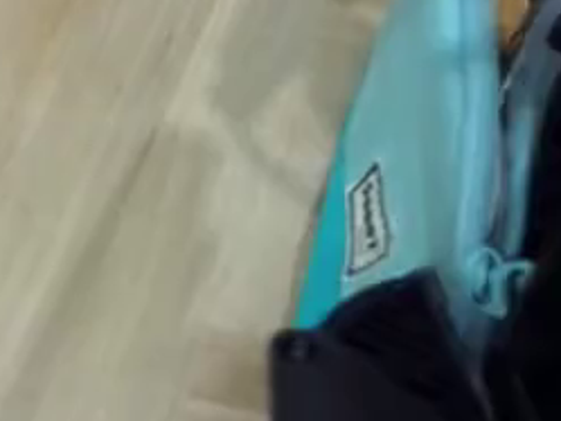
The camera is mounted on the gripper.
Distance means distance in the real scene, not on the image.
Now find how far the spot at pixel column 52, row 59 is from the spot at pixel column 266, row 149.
0.097 metres
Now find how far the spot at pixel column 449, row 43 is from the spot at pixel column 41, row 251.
0.167 metres
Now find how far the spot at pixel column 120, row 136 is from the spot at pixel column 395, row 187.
0.142 metres
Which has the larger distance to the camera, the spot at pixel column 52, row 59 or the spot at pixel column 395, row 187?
the spot at pixel column 52, row 59
